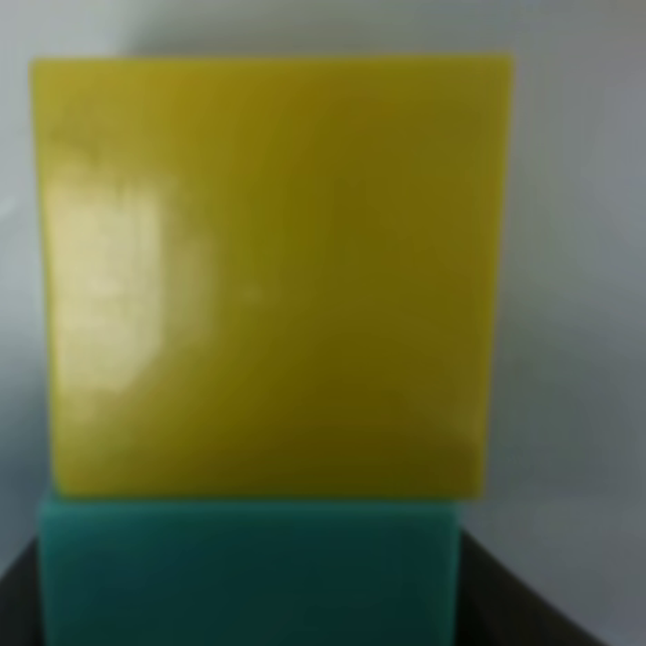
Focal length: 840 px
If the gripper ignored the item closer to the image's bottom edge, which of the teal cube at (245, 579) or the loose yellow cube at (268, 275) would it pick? The loose yellow cube.
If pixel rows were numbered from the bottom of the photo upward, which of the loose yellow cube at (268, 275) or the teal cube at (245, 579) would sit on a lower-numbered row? The teal cube.
